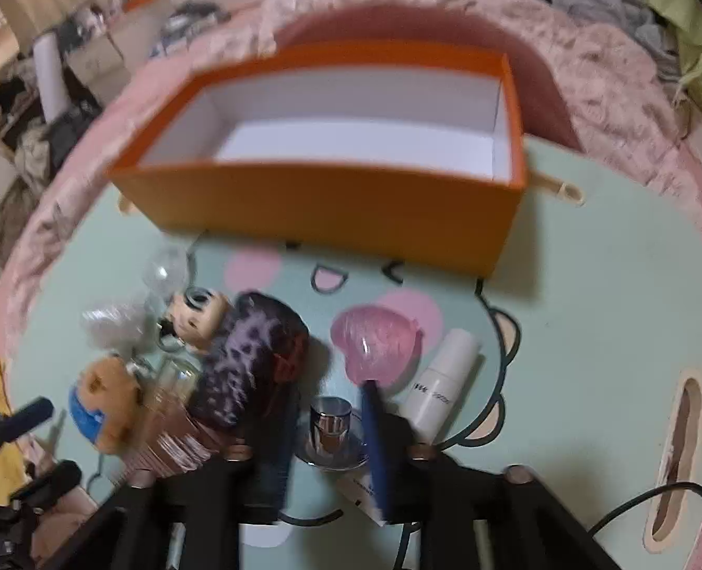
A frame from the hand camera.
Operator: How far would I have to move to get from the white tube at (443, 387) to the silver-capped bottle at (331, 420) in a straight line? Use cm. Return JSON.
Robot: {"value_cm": 4.6}
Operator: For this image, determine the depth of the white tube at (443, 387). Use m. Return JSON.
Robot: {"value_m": 0.118}
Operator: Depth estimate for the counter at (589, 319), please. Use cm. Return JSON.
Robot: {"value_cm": 13.4}
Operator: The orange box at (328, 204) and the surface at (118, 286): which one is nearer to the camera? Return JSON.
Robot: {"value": "orange box at (328, 204)"}
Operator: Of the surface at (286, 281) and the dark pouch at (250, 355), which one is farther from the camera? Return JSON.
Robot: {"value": "surface at (286, 281)"}
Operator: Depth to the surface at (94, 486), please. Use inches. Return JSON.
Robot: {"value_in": 4.9}
